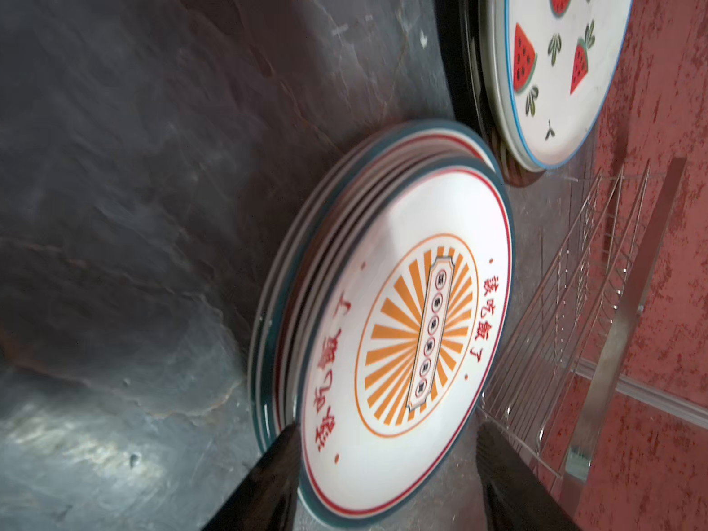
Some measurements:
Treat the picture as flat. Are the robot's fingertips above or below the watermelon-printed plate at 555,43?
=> below
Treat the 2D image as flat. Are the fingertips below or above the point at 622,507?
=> above
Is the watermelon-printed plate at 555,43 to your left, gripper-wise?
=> no
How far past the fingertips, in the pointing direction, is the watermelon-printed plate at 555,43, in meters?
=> 0.194 m
